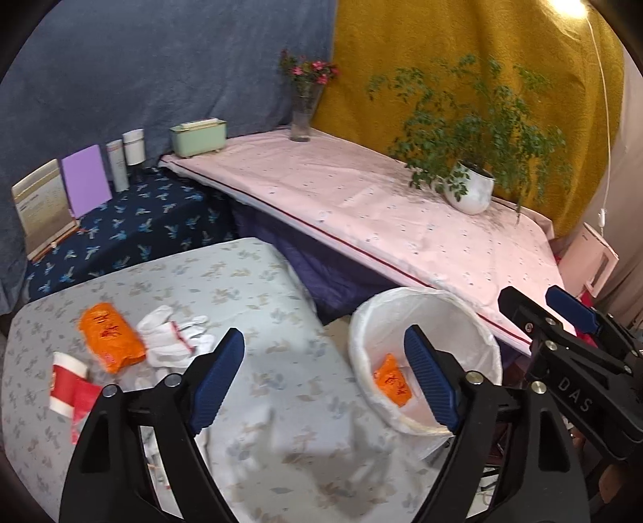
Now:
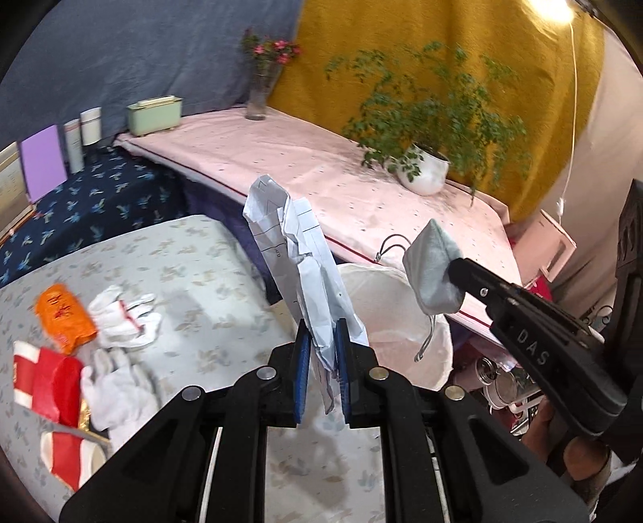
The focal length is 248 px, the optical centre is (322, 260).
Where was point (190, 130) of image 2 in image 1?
[236, 153]
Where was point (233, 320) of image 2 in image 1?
[287, 344]
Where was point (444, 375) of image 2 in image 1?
hidden
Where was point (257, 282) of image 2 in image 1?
[309, 304]
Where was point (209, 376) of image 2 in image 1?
[262, 399]
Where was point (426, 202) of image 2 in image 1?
[474, 221]
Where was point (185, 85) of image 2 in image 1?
[228, 108]
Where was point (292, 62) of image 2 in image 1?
[332, 83]
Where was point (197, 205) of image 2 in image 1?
[247, 226]
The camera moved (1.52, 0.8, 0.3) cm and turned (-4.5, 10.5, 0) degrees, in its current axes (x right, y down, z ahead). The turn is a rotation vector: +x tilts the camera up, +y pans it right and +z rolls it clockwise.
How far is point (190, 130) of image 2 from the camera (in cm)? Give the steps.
Same point in image 1: (236, 153)
Lens distortion: too large to triangulate
Estimated depth ≈ 69.3 cm
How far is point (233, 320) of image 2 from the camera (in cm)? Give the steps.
Same point in image 1: (287, 344)
Lens distortion: too large to triangulate
Estimated depth ≈ 30.5 cm
